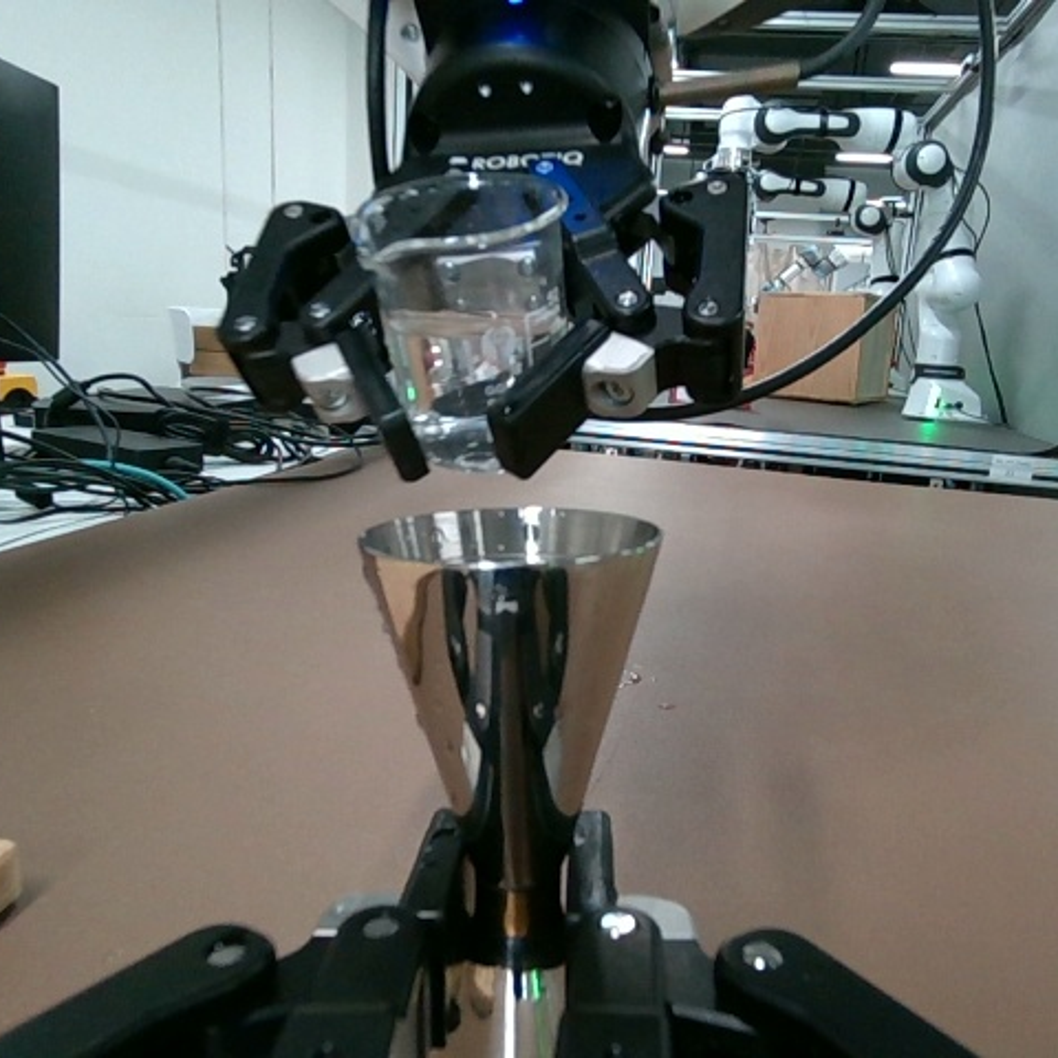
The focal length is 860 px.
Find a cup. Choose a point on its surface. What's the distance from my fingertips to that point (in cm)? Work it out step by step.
Where the fingertips would meet: pixel (520, 861), depth ≈ 16.4 cm
Cup: pixel (461, 247), depth ≈ 21.5 cm
Ahead = object depth − fingertip depth = 21.5 − 16.4 = 5.1 cm
Right of the fingertips ≈ -1.8 cm
Down from the fingertips ≈ -13.5 cm
Distance = √(ahead² + right² + down²) = √(5.1² + (-1.8)² + (-13.5)²) = 14.5 cm
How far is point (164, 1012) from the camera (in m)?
0.098
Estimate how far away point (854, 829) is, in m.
0.317
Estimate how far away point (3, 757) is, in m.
0.327
